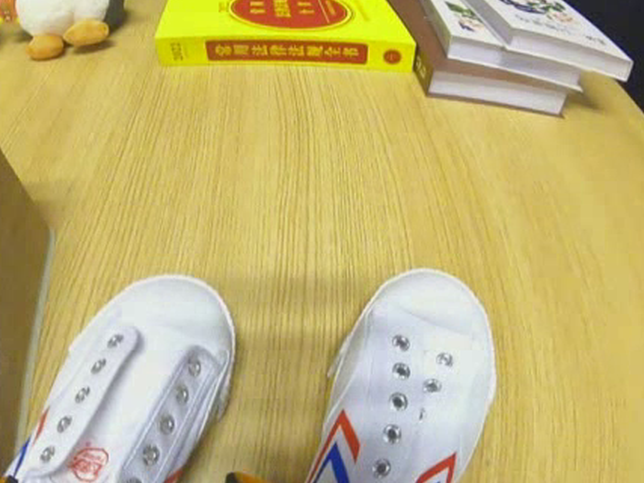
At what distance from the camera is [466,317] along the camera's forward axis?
25.1cm

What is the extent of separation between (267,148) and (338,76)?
0.14 meters

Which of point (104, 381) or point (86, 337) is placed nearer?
point (104, 381)

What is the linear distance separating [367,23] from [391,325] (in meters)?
0.39

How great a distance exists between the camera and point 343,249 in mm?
324

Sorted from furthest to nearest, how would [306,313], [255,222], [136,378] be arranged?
[255,222] → [306,313] → [136,378]

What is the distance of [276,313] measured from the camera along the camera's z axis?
289mm

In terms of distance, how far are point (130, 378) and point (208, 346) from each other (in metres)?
0.04

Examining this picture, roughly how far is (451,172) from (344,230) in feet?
0.38

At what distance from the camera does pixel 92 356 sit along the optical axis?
0.638ft

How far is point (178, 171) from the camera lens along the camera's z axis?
363mm

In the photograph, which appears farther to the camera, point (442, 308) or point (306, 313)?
point (306, 313)

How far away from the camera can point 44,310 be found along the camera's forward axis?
0.891 ft

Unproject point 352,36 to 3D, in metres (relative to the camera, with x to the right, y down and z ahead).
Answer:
(0.048, -0.224, 0.453)

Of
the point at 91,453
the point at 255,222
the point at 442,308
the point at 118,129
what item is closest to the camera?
the point at 91,453

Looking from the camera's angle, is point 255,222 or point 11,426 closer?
point 11,426

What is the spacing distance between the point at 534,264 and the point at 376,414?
0.20 meters

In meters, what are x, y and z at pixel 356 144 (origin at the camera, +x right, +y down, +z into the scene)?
(0.032, -0.088, 0.397)

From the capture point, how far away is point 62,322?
269mm

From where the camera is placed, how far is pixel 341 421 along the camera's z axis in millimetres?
205

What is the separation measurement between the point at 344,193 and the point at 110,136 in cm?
20.4

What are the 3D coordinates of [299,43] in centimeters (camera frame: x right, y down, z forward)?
(-0.5, -21.9, 45.4)

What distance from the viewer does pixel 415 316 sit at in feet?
0.81
